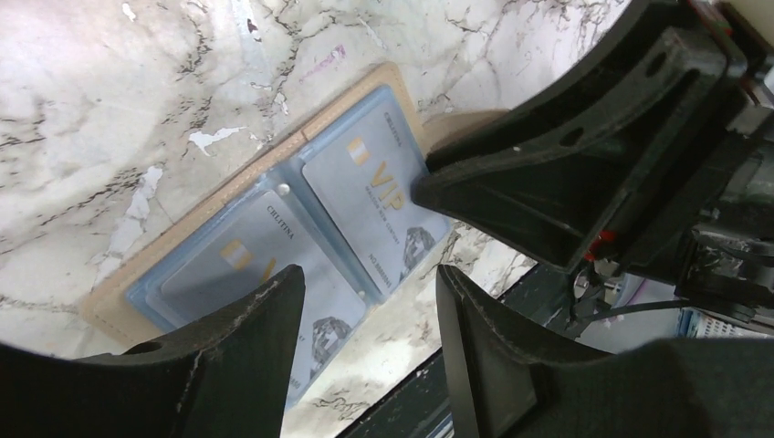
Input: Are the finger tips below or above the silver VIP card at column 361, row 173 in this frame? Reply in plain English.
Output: In the frame, the finger tips are below the silver VIP card at column 361, row 173.
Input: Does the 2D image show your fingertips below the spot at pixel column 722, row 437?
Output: No.
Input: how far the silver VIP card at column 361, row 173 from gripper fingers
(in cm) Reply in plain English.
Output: The separation between the fingertips and the silver VIP card at column 361, row 173 measures 5.9 centimeters.
